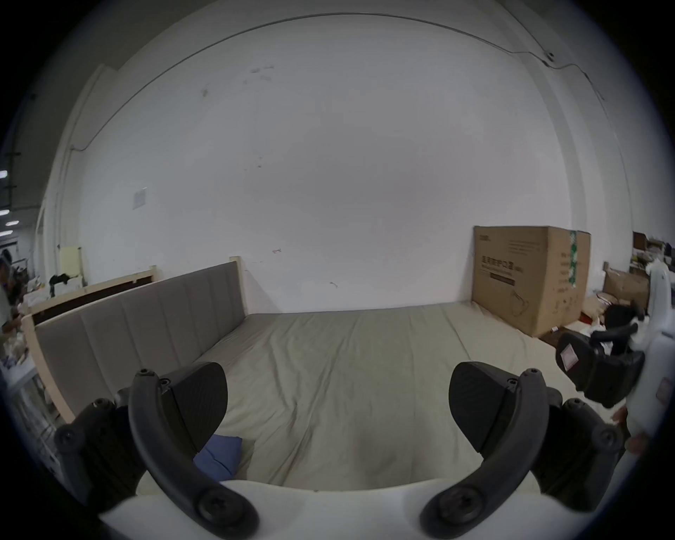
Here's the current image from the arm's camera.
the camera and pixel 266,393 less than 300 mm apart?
no
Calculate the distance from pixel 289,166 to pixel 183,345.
1076 mm
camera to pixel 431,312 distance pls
1031 mm
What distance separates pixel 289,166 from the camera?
1066 mm
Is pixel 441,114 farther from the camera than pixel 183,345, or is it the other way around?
pixel 441,114
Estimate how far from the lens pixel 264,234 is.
1142 mm
